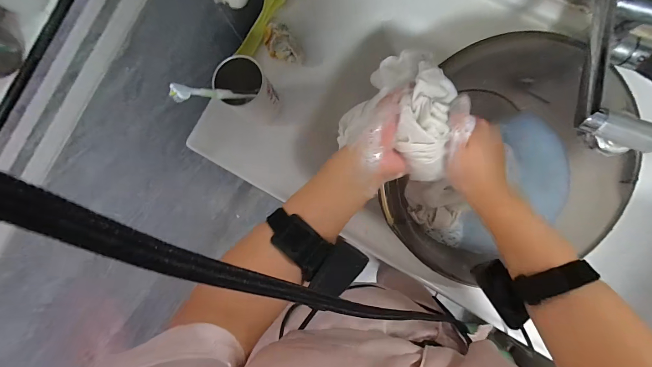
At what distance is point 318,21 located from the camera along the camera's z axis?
0.548 meters

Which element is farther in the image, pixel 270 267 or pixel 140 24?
pixel 140 24

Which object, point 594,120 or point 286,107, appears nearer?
point 594,120

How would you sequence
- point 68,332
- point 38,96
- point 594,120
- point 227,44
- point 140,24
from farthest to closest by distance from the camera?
1. point 68,332
2. point 227,44
3. point 140,24
4. point 38,96
5. point 594,120

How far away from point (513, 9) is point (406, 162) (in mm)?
382

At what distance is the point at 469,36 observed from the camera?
0.551m

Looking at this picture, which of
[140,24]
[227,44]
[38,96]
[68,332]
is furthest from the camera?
[68,332]

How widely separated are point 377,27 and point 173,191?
2.265 ft

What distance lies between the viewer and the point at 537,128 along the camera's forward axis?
0.542 metres

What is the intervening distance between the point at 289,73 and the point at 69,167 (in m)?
0.452

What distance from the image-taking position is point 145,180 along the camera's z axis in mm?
775

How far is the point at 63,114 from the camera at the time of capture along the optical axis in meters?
0.512

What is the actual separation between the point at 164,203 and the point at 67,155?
1.026 feet

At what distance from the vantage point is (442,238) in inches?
21.69

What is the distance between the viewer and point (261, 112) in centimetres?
54.0

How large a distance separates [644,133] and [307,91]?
44.8 centimetres

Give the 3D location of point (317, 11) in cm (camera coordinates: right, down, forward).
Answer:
(-1.5, -31.0, 54.6)

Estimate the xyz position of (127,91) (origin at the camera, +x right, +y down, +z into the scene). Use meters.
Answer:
(-0.394, -0.182, 0.602)

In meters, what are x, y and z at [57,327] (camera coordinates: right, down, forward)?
(-0.700, 0.374, 0.789)

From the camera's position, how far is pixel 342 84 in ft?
1.909

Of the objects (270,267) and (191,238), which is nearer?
(270,267)

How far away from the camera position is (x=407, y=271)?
0.510m

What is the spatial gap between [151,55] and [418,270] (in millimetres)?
648
